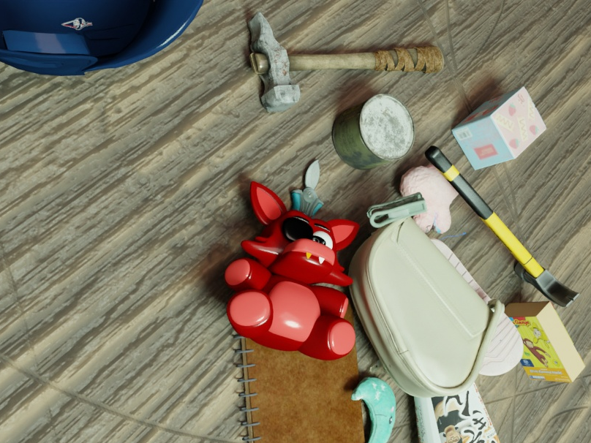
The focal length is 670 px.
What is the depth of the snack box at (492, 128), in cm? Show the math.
Edges: (463, 153), (537, 108)
True span ≈ 13.4 cm
Span in the image = √((537 − 463)² + (153 − 108)²) = 87 px
Distance = focal length × true span ÷ span in the image = 670 × 13.4 ÷ 87 = 103.2 cm
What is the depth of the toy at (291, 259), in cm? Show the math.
Edges: (264, 185), (264, 346)
True span ≈ 19.1 cm
Span in the image = 346 − 185 = 161 px
Distance = focal length × true span ÷ span in the image = 670 × 19.1 ÷ 161 = 79.5 cm
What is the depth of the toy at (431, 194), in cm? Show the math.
Edges: (428, 165), (428, 232)
True span ≈ 9.9 cm
Span in the image = 232 − 165 = 67 px
Distance = focal length × true span ÷ span in the image = 670 × 9.9 ÷ 67 = 99.0 cm
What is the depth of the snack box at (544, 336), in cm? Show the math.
Edges: (521, 302), (563, 382)
True span ≈ 14.4 cm
Span in the image = √((563 − 521)² + (382 − 302)²) = 90 px
Distance = focal length × true span ÷ span in the image = 670 × 14.4 ÷ 90 = 107.2 cm
